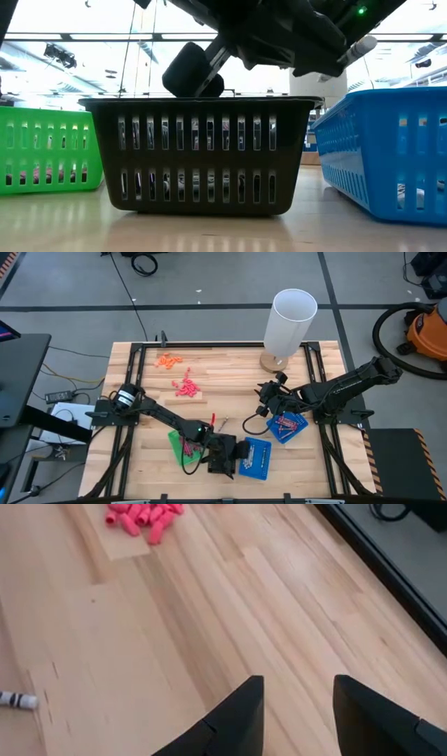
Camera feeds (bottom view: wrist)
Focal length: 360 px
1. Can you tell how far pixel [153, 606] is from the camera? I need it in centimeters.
33.3
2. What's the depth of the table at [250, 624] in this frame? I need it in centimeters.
34.2
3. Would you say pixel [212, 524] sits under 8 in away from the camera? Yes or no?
no
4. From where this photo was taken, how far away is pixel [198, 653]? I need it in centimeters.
31.3
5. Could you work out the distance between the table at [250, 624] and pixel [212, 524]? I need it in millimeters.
147
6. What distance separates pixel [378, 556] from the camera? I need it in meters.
0.431
